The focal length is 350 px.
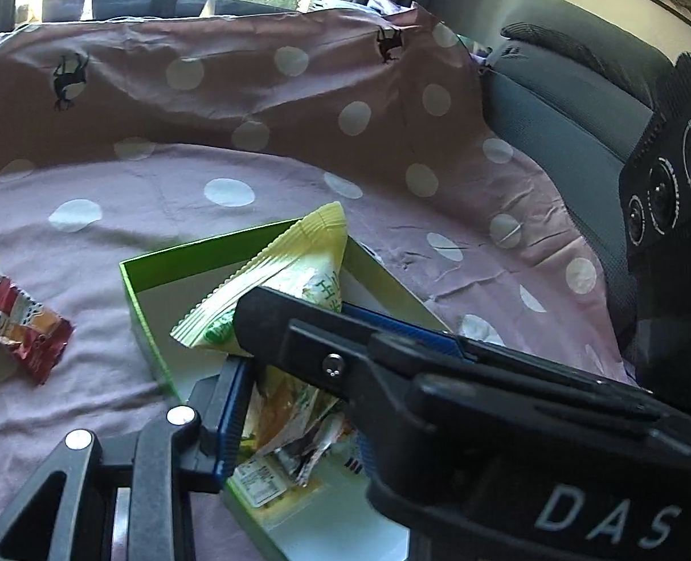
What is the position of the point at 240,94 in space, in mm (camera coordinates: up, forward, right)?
(311, 504, -170)

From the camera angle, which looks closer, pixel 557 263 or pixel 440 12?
pixel 557 263

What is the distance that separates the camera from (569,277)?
578 mm

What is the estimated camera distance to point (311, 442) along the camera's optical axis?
0.175 meters

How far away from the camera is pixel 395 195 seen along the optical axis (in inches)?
23.84

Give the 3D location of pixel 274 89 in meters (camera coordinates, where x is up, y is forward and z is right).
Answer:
(0.327, 0.527, -0.115)

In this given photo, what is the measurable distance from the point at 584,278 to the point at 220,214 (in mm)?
637

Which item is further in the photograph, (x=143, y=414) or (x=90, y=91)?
(x=90, y=91)

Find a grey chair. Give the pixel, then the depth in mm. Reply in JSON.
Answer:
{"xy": [567, 118], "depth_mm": 638}

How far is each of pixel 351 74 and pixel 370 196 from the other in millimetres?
235

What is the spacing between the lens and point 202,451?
0.067 meters

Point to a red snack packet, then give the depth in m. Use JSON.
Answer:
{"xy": [15, 329], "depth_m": 0.180}

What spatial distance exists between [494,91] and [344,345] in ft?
2.834

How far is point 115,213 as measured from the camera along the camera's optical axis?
1.083 ft

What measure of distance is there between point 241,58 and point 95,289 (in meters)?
0.465

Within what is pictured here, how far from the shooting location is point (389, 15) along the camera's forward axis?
585mm

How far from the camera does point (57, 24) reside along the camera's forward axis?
0.992ft

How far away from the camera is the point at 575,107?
2.078ft

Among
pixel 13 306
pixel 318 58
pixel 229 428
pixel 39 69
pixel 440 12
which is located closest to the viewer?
pixel 229 428
